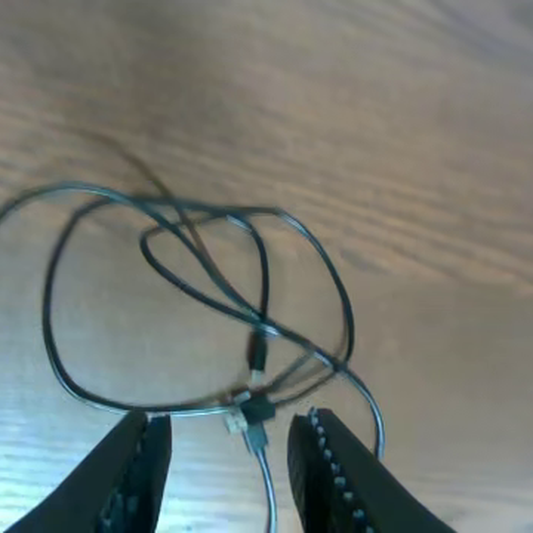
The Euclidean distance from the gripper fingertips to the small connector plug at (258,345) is 0.24 metres.
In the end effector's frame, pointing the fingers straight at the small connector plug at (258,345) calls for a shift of 0.02 metres to the right and 0.12 metres down.
